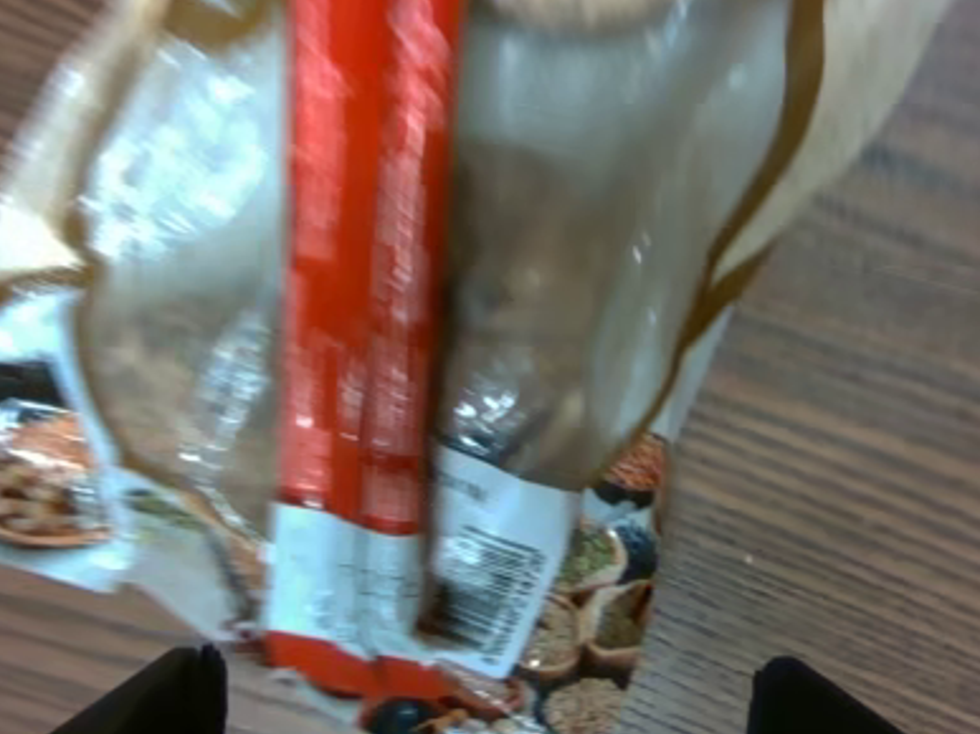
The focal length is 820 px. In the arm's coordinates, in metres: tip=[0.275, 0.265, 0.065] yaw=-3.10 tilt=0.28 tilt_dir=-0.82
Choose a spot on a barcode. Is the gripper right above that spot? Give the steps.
Barcode: pixel (490, 570)
Going straight down, the gripper lands at: (538, 552)
Offset right in the picture ≈ -0.008 m
Offset up in the picture ≈ -0.004 m
Picture right, in the arm's axes = (cos(yaw), sin(yaw)) = (cos(-3.10), sin(-3.10)) = (-0.999, -0.042)
Picture up, in the arm's axes = (-sin(yaw), cos(yaw)) = (0.042, -0.999)
Move = offset right × picture right + offset up × picture up = -0.008 × (-0.999, -0.042) + (-0.004) × (0.042, -0.999) = (0.008, 0.004) m
New position = tip + move = (0.275, 0.265) + (0.008, 0.004) = (0.283, 0.269) m
Distance to move = √(0.008² + 0.004²) = 0.009 m
Lined up (within 0.02 m)? 0.009 < 0.02, so yes
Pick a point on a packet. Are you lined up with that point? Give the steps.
Packet: pixel (687, 67)
Going straight down, the gripper lands at: (538, 552)
Offset right in the picture ≈ 0.020 m
Offset up in the picture ≈ 0.076 m
Picture right, in the arm's axes = (cos(yaw), sin(yaw)) = (cos(-3.10), sin(-3.10)) = (-0.999, -0.042)
Picture up, in the arm's axes = (-sin(yaw), cos(yaw)) = (0.042, -0.999)
Move = offset right × picture right + offset up × picture up = 0.020 × (-0.999, -0.042) + 0.076 × (0.042, -0.999) = (-0.017, -0.077) m
New position = tip + move = (0.275, 0.265) + (-0.017, -0.077) = (0.258, 0.188) m
Distance to move = √((-0.017)² + (-0.077)²) = 0.079 m
Lined up (within 0.02 m)? 0.079 ≥ 0.02, so no
